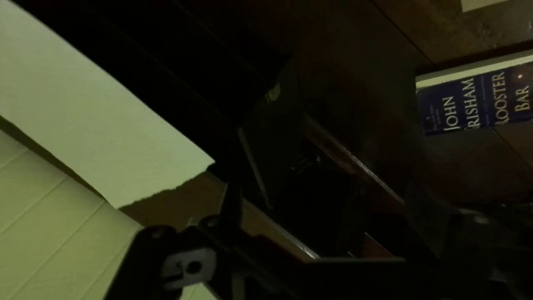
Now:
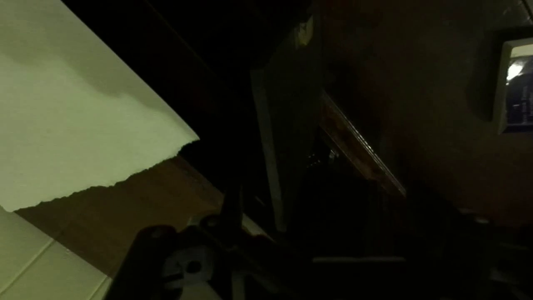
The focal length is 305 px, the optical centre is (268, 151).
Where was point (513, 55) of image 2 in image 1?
[417, 86]
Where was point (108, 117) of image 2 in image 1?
[170, 154]
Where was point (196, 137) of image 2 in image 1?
[213, 161]
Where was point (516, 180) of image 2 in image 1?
[457, 167]
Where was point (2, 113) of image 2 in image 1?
[117, 155]
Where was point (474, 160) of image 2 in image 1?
[423, 155]
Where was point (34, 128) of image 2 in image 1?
[133, 161]
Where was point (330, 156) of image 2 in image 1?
[317, 160]
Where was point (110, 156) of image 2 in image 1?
[172, 173]
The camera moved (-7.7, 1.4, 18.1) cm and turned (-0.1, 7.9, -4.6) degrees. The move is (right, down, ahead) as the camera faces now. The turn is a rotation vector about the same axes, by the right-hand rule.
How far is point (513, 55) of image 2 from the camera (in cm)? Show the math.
In image 1: (417, 86)
Lens distortion: small
Without the rotation = (417, 86) rotated by (0.1, -7.9, 4.6) degrees = (372, 99)
Disparity in x = 372 − 513 = -141 px
Pixels from centre = 372 − 268 = 104 px
Depth = (focal length × move right − pixels from centre × move ahead) ÷ disparity = (305 × (-7.7) − 104 × 18.1) ÷ (-141) = (-2348.5 − 1882.4) ÷ (-141) = -4230.9 ÷ (-141) = 30.0 cm
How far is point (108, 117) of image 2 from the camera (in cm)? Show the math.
In image 1: (170, 154)
Lens distortion: small
Without the rotation = (170, 154) rotated by (0.1, -7.9, 4.6) degrees = (121, 144)
Disparity in y = 144 − 117 = 27 px
Pixels from centre = 144 − 151 = -7 px
Depth = (focal length × move down − pixels from centre × move ahead) ÷ disparity = (305 × 1.4 − (-7) × 18.1) ÷ 27 = (427 − (-126.7)) ÷ 27 = 553.7 ÷ 27 = 20.5 cm
